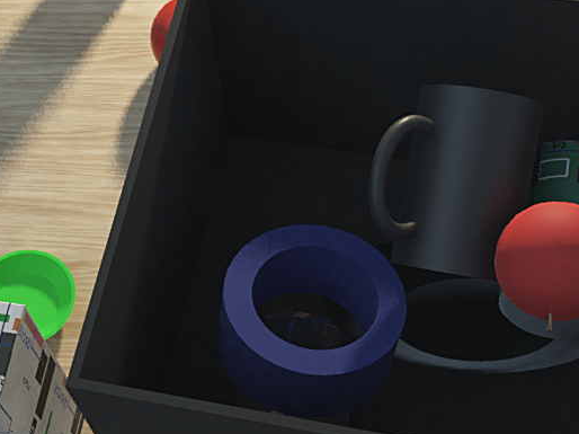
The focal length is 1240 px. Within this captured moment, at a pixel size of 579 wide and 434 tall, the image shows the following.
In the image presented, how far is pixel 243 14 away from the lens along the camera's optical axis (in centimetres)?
83.4

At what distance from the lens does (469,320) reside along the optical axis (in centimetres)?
84.2

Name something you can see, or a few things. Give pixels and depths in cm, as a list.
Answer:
- bowl [30,286]: 92.3 cm
- mug [457,177]: 72.7 cm

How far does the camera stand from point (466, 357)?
797 mm

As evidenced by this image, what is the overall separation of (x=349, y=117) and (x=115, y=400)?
343 millimetres

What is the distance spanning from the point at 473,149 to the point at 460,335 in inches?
6.05

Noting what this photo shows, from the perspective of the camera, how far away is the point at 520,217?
70.3 centimetres

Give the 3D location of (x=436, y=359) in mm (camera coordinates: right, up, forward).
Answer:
(94, -91, 791)

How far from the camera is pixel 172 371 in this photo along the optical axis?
0.89 metres

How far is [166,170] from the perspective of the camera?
2.578 ft

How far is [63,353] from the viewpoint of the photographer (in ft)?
2.96

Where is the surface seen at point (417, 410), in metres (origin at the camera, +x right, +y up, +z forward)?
(0.090, -0.136, 0.867)

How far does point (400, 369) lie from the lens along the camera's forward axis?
88.2 centimetres
